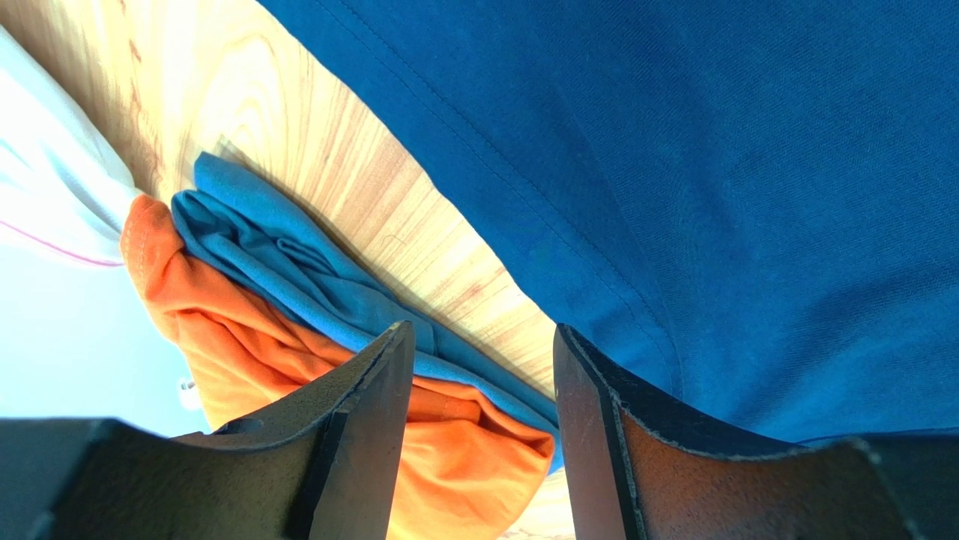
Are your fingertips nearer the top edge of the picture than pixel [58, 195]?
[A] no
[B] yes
[A]
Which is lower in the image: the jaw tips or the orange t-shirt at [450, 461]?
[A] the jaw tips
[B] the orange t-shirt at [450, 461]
[B]
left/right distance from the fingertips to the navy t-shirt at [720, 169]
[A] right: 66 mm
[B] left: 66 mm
[A]
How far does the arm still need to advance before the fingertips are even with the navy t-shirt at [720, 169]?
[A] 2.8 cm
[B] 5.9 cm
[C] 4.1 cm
[A]
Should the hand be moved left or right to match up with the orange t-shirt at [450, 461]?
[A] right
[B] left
[B]
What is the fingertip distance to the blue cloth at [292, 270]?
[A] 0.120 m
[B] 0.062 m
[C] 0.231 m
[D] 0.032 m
[A]
